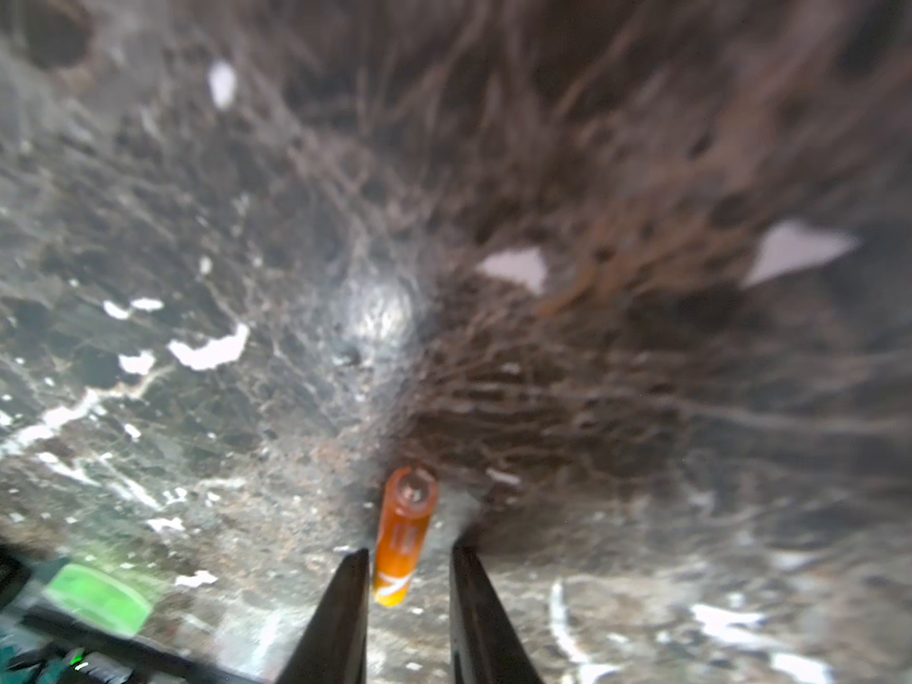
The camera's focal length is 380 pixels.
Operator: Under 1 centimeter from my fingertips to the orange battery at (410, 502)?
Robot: No.
